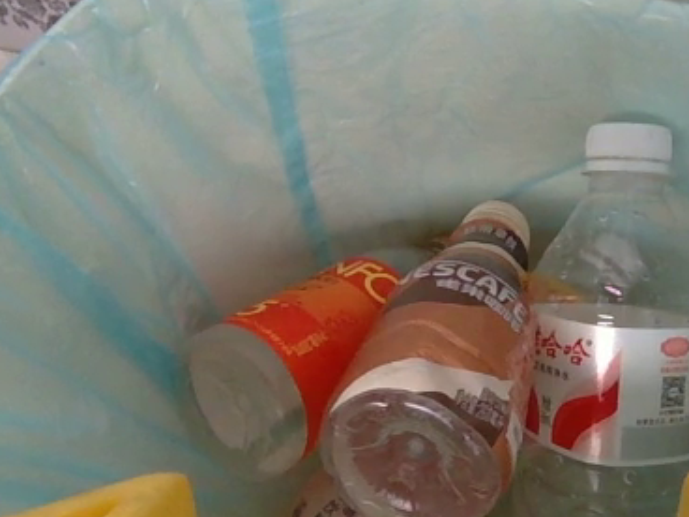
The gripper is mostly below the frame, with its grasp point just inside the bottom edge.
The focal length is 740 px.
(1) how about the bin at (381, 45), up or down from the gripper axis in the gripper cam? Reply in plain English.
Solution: Up, in the image.
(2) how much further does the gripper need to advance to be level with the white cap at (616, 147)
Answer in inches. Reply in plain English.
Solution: 7.9 inches in the pointing direction.
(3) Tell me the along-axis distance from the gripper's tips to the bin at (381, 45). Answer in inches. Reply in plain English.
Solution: Something like 7.9 inches.
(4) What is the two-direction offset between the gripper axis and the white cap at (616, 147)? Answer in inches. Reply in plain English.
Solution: The alignment correction needed for the white cap at (616, 147) in the gripper's own frame is 2.8 inches to the right and 0.8 inches down.
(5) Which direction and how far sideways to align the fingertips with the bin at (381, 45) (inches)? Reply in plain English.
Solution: 0.7 inches to the left to line up with the bin at (381, 45).
